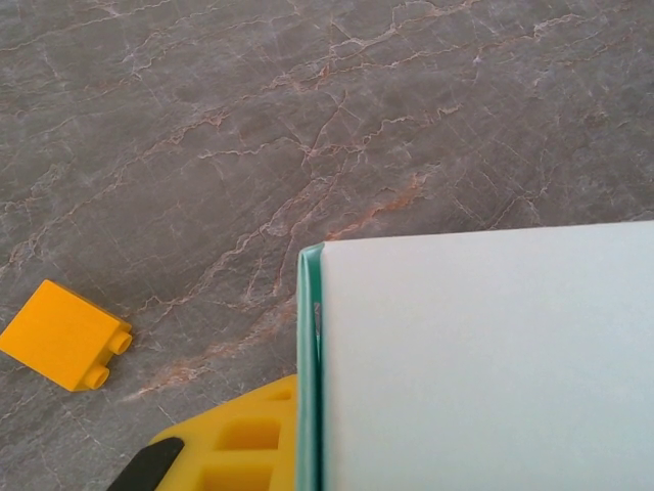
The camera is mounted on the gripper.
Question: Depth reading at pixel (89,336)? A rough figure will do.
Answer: roughly 165 mm

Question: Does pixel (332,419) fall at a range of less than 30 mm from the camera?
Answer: no

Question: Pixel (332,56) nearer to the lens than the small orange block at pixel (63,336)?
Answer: no

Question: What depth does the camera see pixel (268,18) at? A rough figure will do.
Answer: roughly 240 mm

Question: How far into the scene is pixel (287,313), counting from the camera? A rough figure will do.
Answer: roughly 191 mm

